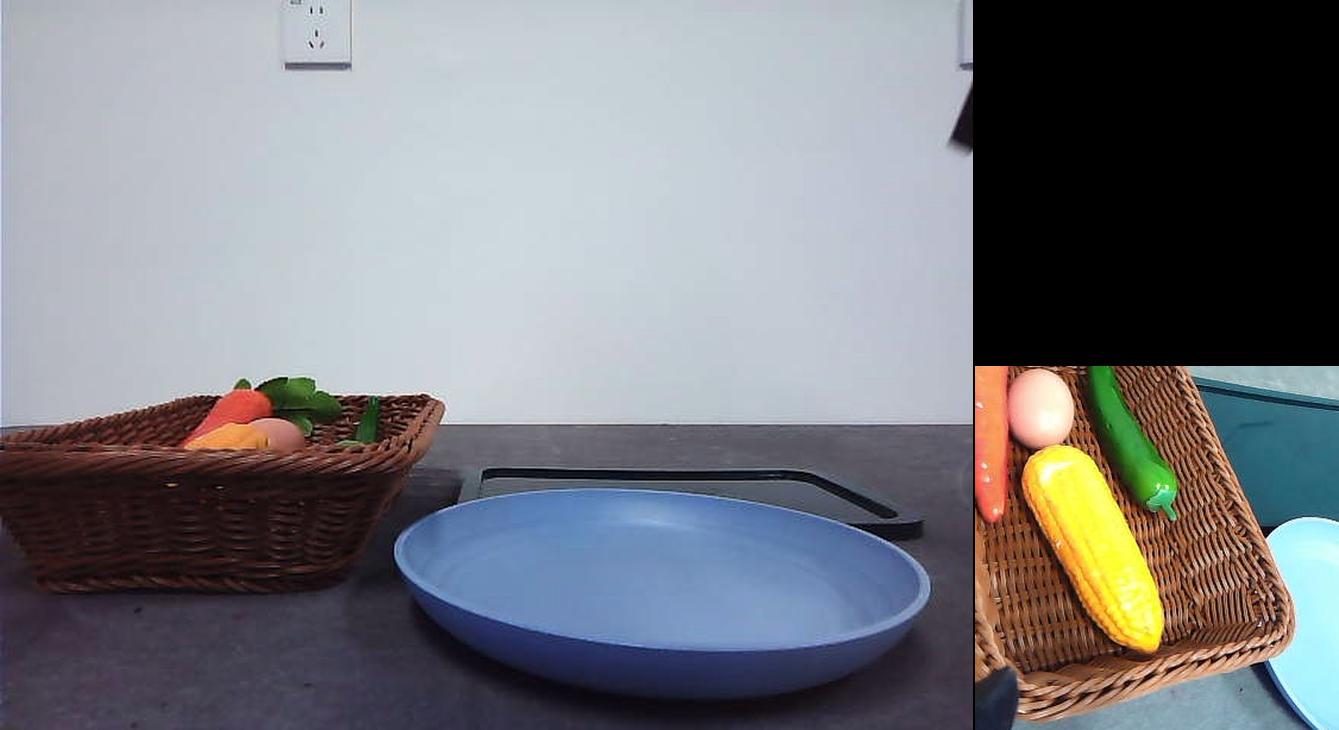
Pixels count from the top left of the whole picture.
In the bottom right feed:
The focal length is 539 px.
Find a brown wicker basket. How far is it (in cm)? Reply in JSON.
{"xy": [1218, 621], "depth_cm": 35.8}
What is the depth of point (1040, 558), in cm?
33.3
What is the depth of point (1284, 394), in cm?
57.8
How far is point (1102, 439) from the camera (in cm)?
39.4
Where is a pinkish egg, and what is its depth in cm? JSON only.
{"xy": [1042, 405], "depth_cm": 34.5}
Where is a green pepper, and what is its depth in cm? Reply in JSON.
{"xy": [1125, 435], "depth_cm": 38.4}
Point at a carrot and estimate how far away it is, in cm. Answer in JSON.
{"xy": [980, 395], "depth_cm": 32.3}
